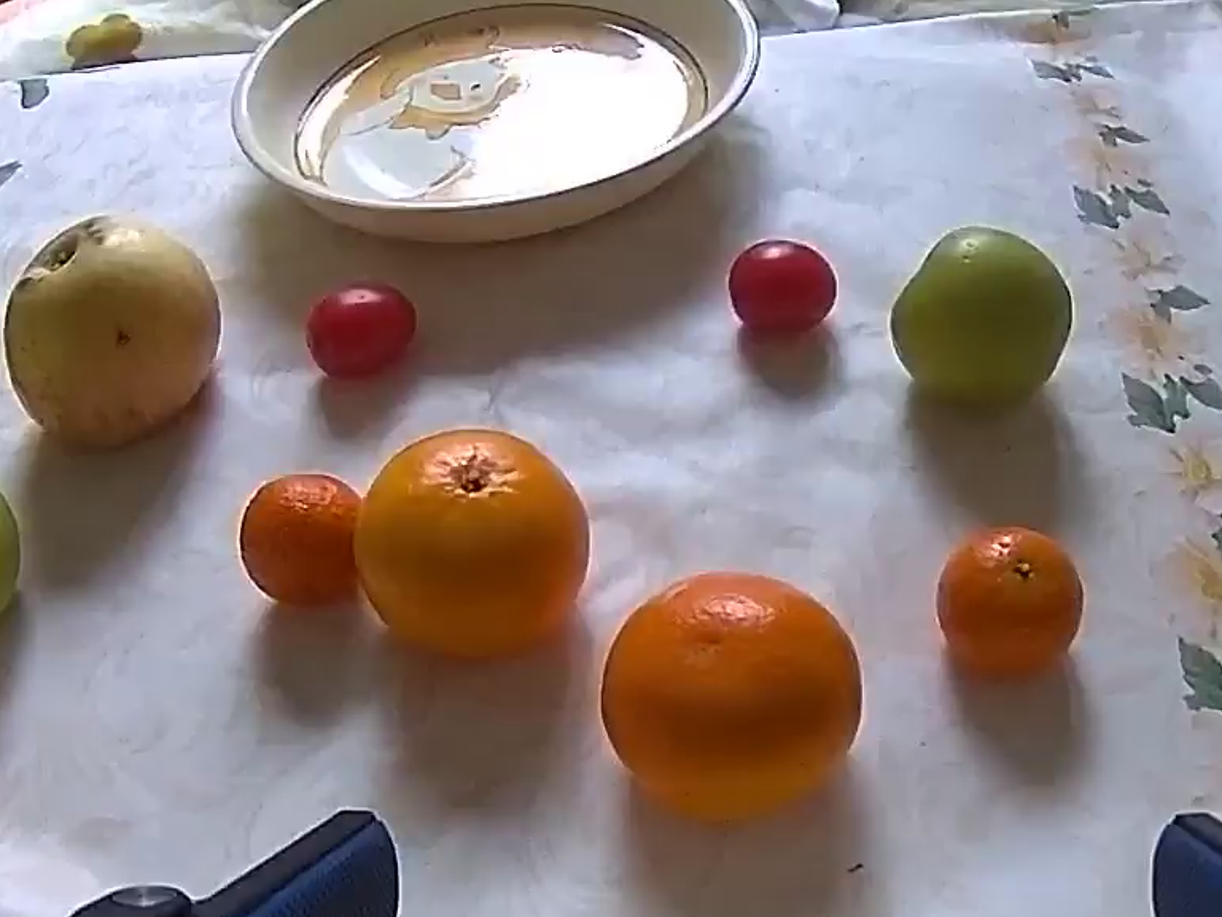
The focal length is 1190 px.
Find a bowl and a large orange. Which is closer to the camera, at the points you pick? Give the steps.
Bowl: pixel (506, 85), depth: about 43.0 cm
Large orange: pixel (727, 688), depth: about 24.4 cm
Comparison: 24.4 < 43.0
Closer: large orange
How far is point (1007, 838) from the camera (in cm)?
26.7
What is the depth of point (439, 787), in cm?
26.9
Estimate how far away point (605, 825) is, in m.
0.266
